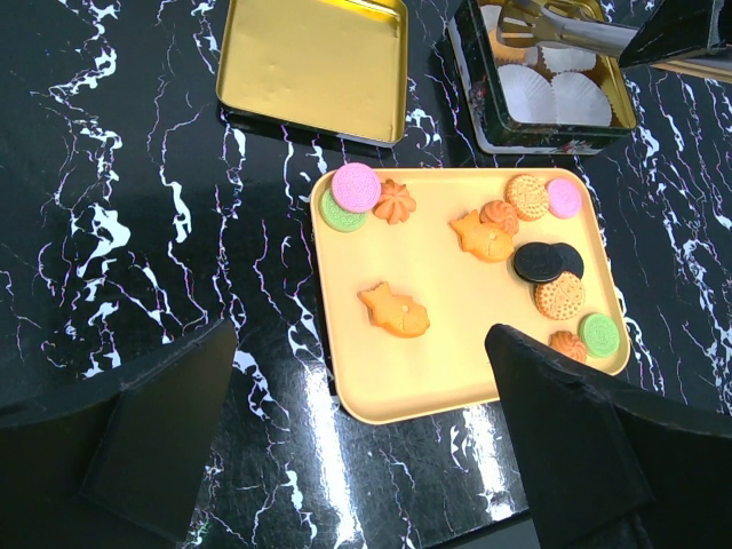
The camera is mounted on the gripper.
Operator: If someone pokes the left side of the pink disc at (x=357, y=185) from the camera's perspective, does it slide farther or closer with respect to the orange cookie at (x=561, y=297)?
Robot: Closer.
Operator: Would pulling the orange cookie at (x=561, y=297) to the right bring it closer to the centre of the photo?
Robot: No.
